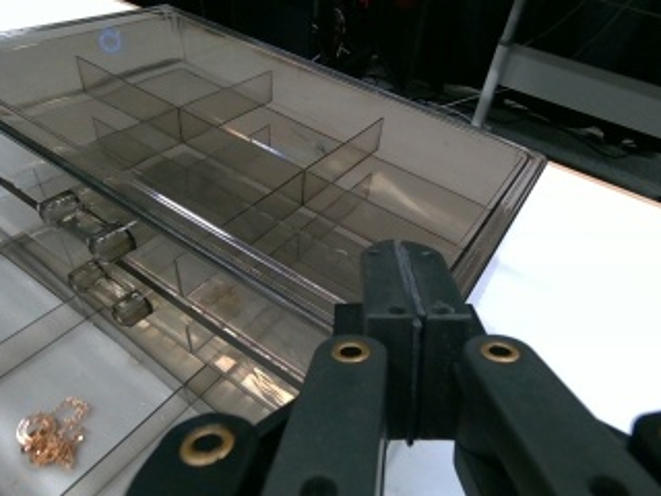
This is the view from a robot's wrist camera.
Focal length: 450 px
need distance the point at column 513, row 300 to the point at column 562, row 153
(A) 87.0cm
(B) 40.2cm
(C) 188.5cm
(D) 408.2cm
C
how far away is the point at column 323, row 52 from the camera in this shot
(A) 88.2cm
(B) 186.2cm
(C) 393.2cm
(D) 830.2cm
B
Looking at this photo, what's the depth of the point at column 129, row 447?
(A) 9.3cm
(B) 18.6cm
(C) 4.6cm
B
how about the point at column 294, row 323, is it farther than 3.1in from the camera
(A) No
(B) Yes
B
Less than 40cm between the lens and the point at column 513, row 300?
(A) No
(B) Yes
B
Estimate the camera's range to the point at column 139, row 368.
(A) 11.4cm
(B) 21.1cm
B
